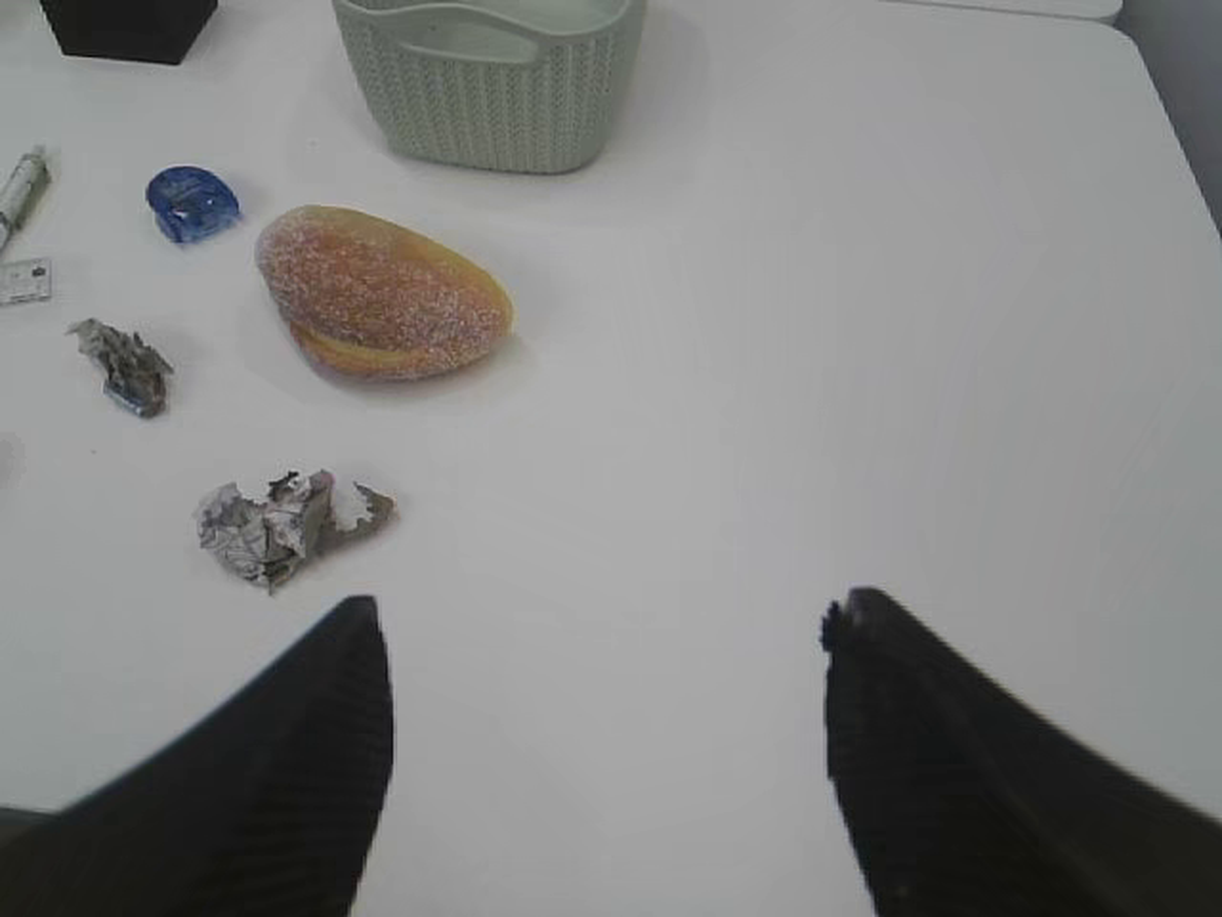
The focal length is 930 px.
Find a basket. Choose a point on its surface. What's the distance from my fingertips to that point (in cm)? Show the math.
Where the fingertips would meet: pixel (606, 619), depth ≈ 12.1 cm
Basket: pixel (487, 86), depth ≈ 45.4 cm
Forward = object depth − fingertip depth = 45.4 − 12.1 = 33.3 cm
Right of the fingertips ≈ -6.0 cm
Down from the fingertips ≈ -18.8 cm
Distance = √(forward² + right² + down²) = √(33.3² + (-6.0)² + (-18.8)²) = 38.7 cm
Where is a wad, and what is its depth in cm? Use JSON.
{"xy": [277, 522], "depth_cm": 35.9}
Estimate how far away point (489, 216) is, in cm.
49.4
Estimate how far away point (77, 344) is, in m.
0.429
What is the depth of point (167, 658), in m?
0.344
